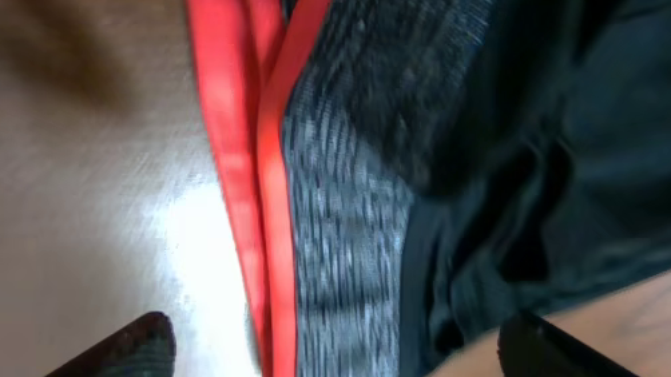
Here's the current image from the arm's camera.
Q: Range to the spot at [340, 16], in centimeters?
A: 12.0
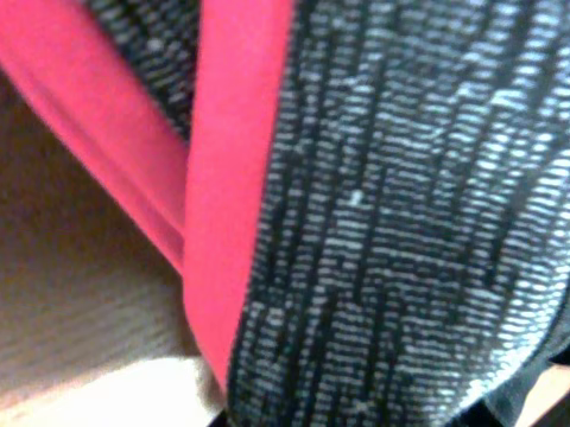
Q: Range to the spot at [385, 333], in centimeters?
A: 6.0
